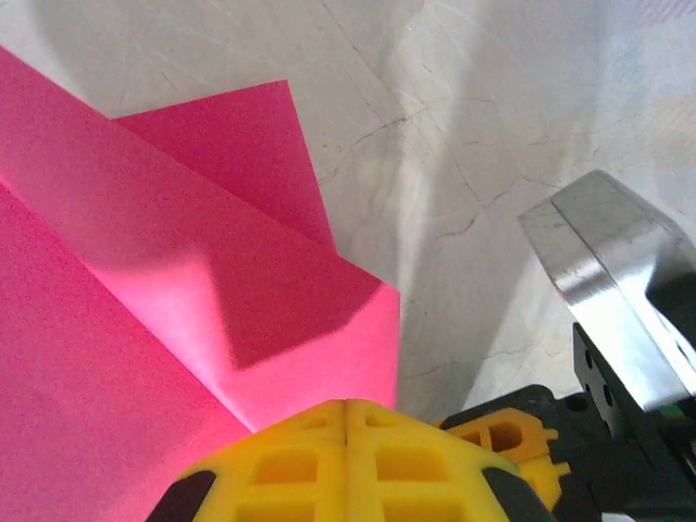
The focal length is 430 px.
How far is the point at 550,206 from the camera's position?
106mm

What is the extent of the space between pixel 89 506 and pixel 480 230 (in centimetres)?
15.6

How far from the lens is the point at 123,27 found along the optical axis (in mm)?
87

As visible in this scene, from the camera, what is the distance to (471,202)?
17.3 cm

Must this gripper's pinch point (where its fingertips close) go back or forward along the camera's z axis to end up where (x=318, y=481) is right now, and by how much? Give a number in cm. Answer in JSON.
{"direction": "back", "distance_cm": 3.2}

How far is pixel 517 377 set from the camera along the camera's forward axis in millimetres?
207

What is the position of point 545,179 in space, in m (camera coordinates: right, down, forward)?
(0.104, -0.042, 0.216)

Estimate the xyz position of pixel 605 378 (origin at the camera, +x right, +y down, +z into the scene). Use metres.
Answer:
(0.079, 0.035, 0.127)

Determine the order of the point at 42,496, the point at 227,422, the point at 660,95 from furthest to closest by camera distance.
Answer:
the point at 660,95, the point at 227,422, the point at 42,496

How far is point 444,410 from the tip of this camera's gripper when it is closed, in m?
0.088

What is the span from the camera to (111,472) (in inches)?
3.50

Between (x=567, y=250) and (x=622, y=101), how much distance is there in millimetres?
269

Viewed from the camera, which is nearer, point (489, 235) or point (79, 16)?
point (79, 16)

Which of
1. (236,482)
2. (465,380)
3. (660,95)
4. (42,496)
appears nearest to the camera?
(236,482)

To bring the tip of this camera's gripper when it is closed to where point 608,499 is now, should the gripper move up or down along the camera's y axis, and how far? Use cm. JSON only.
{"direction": "down", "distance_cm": 2.1}

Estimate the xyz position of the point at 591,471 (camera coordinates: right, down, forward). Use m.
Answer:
(0.063, 0.053, 0.107)

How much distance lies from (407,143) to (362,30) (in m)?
0.038

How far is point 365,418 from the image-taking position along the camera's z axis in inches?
3.19

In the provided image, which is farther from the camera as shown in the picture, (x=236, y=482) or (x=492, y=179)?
(x=492, y=179)

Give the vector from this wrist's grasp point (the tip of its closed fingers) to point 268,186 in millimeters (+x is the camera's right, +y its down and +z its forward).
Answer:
(-19, -54, 16)

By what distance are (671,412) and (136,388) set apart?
0.134 m

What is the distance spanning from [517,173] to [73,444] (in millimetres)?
191

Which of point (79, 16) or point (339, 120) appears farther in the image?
point (339, 120)

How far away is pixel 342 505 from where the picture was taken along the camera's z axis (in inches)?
2.19

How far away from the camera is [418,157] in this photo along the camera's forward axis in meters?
0.150

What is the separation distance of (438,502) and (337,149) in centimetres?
9.6

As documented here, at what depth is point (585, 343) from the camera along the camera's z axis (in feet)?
0.466
